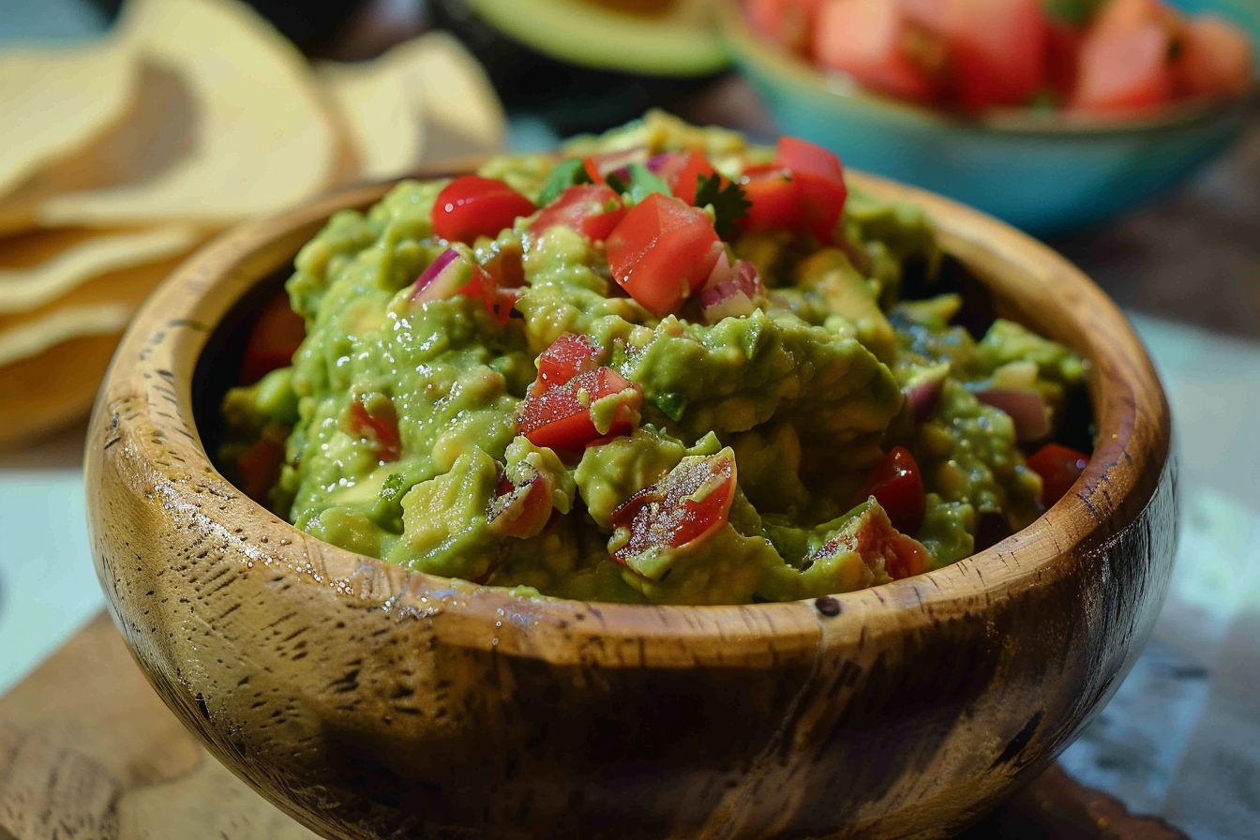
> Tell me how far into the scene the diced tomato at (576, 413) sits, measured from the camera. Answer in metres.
0.252 metres
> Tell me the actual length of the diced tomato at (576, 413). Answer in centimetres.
1.8 centimetres
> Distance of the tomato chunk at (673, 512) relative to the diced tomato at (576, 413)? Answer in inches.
0.8 inches
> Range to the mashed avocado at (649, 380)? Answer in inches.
10.0 inches
